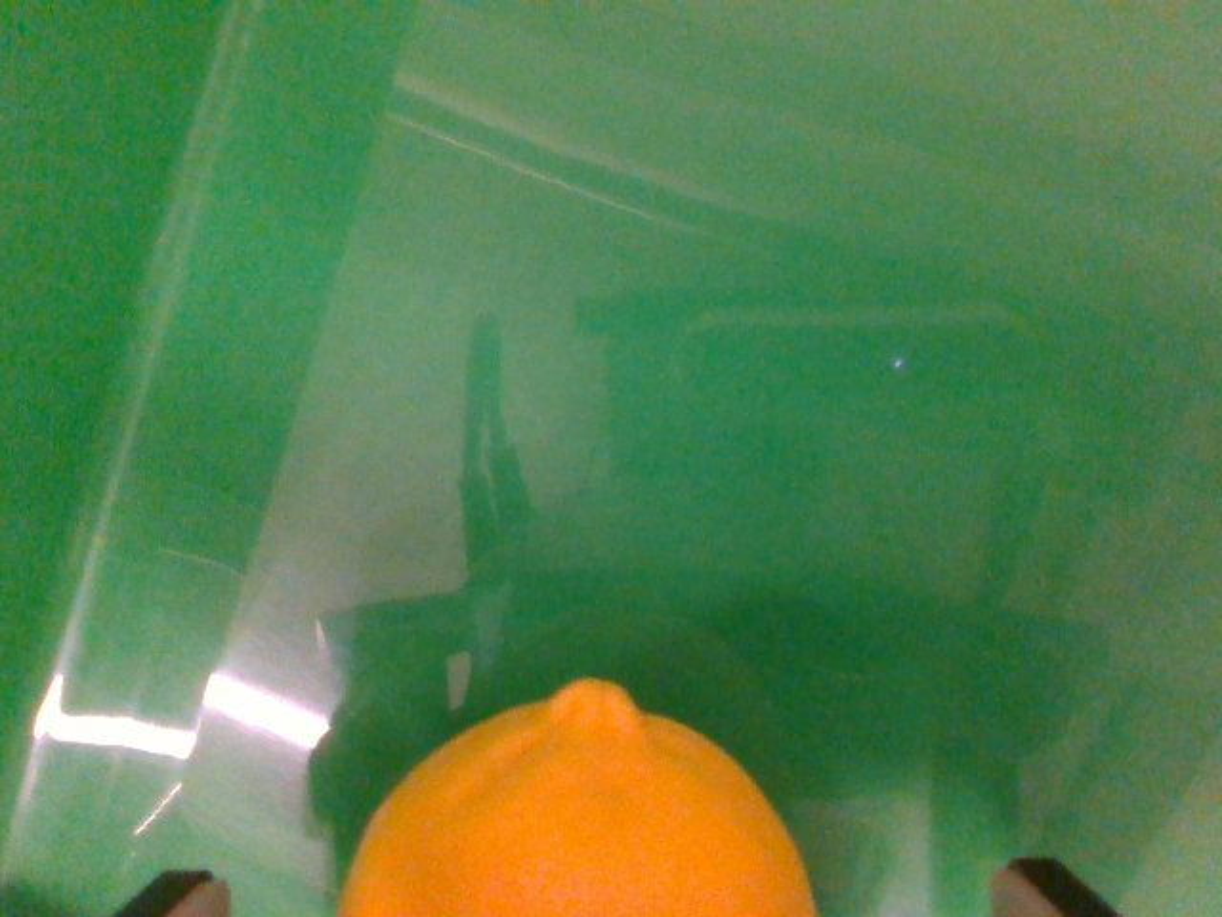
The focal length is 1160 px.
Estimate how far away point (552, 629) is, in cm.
15.4
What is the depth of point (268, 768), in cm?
15.9
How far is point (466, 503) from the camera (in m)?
0.15
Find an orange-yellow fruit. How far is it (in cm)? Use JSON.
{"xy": [579, 803], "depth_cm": 11.2}
